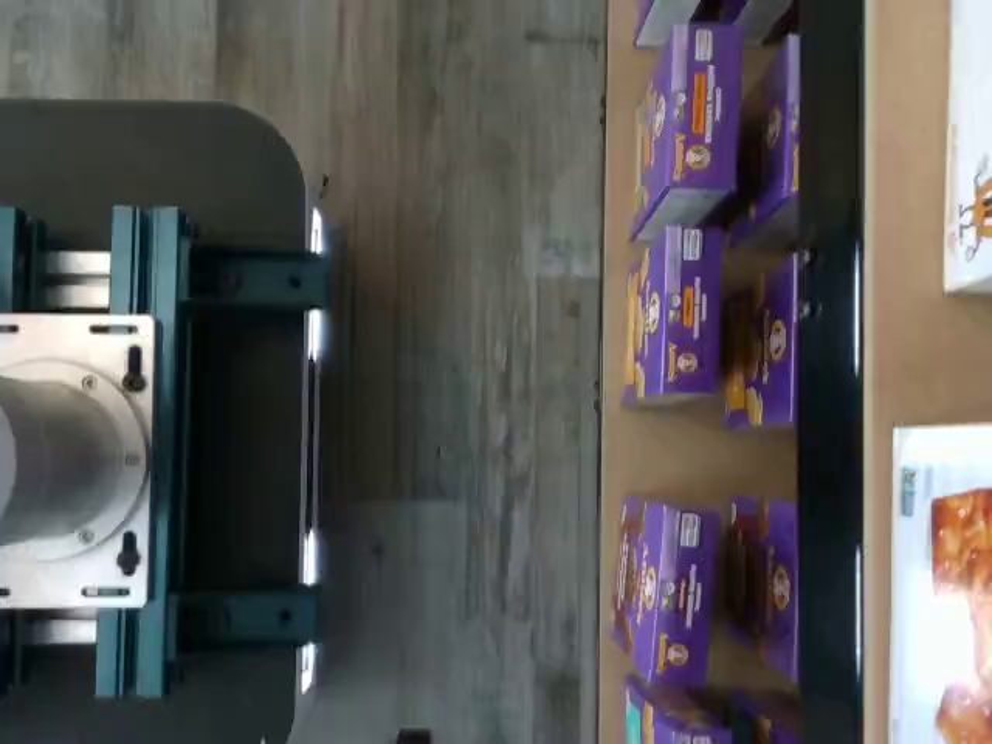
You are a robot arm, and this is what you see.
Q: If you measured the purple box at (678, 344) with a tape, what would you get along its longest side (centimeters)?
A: 14.2
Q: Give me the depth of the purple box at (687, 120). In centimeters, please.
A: 76.5
